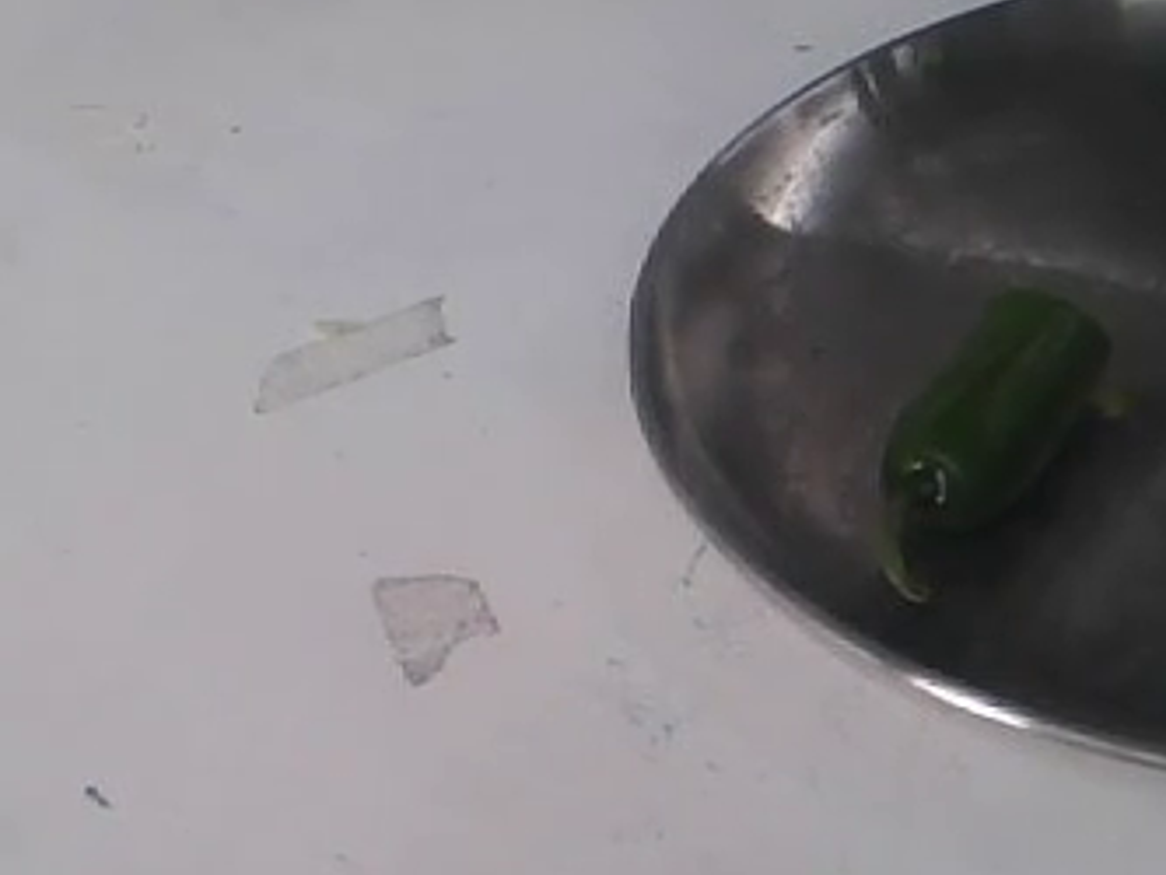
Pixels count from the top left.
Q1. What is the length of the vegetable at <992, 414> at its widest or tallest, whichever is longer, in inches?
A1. around 2.3 inches

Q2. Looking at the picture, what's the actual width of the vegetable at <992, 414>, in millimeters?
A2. around 25 millimeters

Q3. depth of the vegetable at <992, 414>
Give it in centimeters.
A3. around 30.6 centimeters

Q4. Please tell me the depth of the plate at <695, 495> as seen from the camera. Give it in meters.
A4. around 0.328 meters

